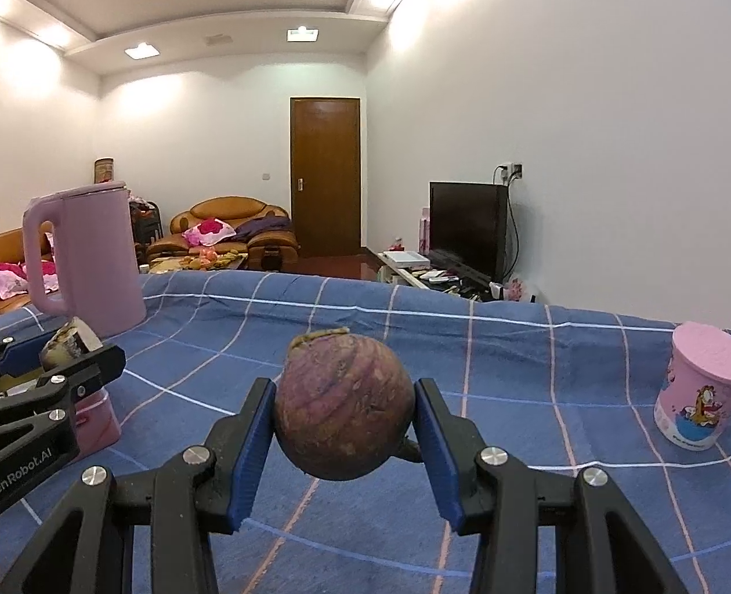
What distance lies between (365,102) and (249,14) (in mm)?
1920

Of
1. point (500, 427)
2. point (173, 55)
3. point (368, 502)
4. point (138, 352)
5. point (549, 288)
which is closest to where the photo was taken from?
point (368, 502)

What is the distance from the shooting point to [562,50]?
100.9 centimetres

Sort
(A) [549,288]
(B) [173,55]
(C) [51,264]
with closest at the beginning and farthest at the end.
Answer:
(A) [549,288] → (C) [51,264] → (B) [173,55]

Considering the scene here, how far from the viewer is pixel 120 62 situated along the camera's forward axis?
2929 mm

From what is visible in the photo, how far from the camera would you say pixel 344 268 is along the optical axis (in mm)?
3986

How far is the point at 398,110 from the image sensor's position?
119.07 inches

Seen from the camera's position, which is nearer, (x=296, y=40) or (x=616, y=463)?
(x=616, y=463)

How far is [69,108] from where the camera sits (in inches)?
100.70

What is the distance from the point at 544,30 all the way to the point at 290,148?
3524 millimetres

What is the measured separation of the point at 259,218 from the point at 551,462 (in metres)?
3.752

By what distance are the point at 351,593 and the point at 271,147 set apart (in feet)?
14.744

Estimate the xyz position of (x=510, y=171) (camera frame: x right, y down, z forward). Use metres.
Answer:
(0.707, -0.601, 1.548)

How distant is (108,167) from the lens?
11.343 ft

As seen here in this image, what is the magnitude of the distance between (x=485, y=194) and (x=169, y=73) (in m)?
4.241

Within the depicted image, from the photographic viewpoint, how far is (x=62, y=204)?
13.02 inches

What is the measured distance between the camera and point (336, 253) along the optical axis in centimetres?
460.0

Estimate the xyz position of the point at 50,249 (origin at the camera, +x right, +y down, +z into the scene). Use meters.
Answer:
(-2.741, -0.418, 2.182)

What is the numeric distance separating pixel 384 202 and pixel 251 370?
354.6 centimetres

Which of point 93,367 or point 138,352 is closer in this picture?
point 93,367

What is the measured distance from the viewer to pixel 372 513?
187 millimetres

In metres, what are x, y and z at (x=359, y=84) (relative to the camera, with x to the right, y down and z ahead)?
(-0.031, -2.746, 4.027)

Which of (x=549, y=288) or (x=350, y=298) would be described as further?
(x=549, y=288)
